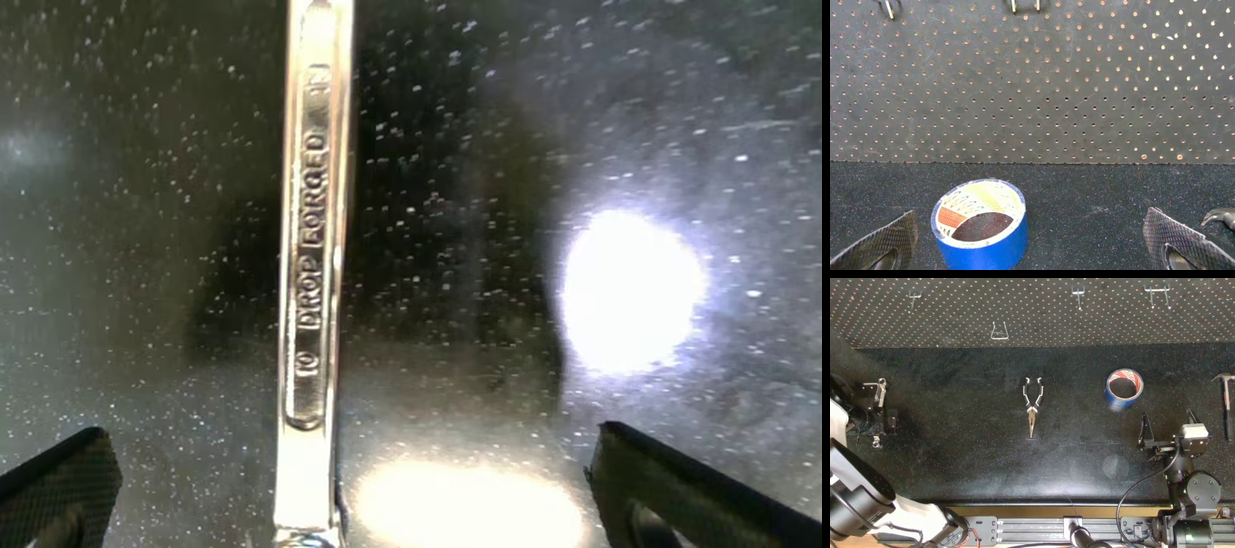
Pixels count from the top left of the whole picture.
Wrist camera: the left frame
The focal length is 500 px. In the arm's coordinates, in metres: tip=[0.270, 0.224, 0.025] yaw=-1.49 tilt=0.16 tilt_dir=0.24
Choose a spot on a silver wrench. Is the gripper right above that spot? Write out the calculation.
Silver wrench: pixel (308, 261)
Going straight down, the gripper lands at: (350, 395)
Error right in the picture: about -0.008 m
Error up in the picture: about 0.034 m
Picture right, in the arm's axes = (cos(yaw), sin(yaw)) = (cos(-1.49), sin(-1.49)) = (0.081, -0.997)
Picture up, in the arm's axes = (-sin(yaw), cos(yaw)) = (0.997, 0.081)
Move = error right * picture right + error up * picture up = -0.008 * (0.081, -0.997) + 0.034 * (0.997, 0.081) = (0.033, 0.011) m
Target = tip + move = (0.270, 0.224) + (0.033, 0.011) = (0.303, 0.235) m
Distance to move = sqrt(0.033^2 + 0.011^2) = 0.035 m
Lined up (within 0.02 m)? 0.035 >= 0.02, so no
